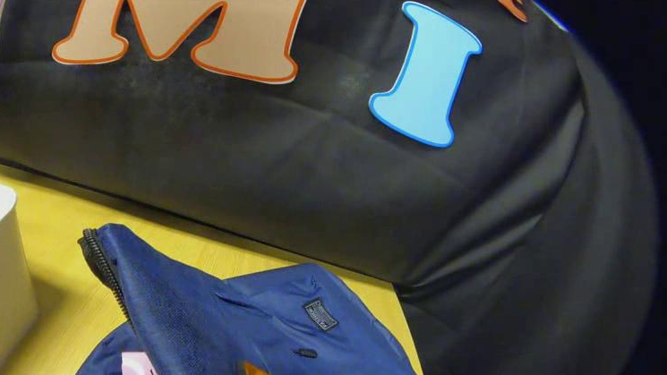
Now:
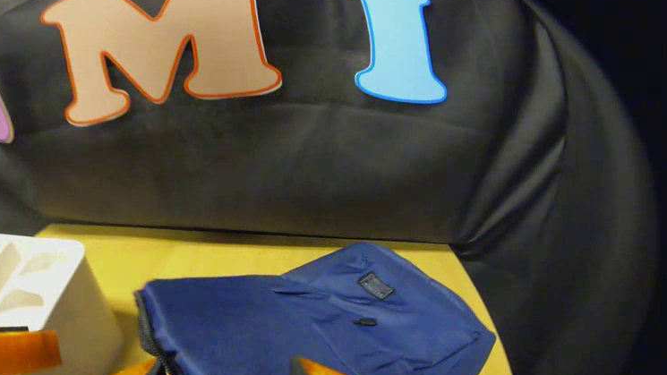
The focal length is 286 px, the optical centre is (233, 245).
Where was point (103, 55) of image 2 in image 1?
out of view
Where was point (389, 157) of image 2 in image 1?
[370, 185]
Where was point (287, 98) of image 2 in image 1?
[293, 95]
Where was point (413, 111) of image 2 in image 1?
[411, 147]
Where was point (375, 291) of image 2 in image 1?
[319, 320]
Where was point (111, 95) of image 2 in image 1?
[110, 39]
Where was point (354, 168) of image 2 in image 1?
[330, 186]
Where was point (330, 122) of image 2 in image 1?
[326, 133]
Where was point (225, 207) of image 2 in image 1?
[180, 190]
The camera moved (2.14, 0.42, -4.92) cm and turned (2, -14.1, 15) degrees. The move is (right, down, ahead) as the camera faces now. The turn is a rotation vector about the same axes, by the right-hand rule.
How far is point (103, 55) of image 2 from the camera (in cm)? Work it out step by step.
Same point in image 1: out of view, so can't triangulate
Depth by eye ≈ 33.4 cm
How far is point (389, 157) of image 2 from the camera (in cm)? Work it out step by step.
Same point in image 1: (370, 185)
Lens distortion: too large to triangulate
Depth by eye ≈ 42.5 cm
